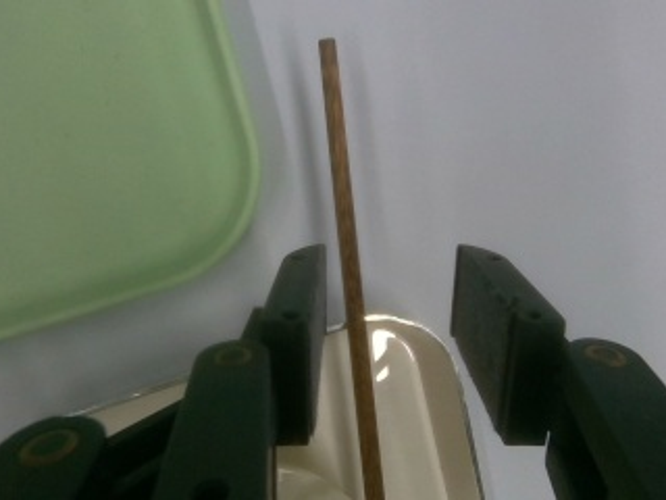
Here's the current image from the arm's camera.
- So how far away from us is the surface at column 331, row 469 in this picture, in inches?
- 6.2 inches
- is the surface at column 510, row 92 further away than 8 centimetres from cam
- yes
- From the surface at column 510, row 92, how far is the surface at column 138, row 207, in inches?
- 4.9 inches
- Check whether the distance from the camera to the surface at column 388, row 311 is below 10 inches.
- yes
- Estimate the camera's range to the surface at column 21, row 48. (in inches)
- 4.5 inches
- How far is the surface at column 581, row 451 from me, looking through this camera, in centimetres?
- 6.4 centimetres
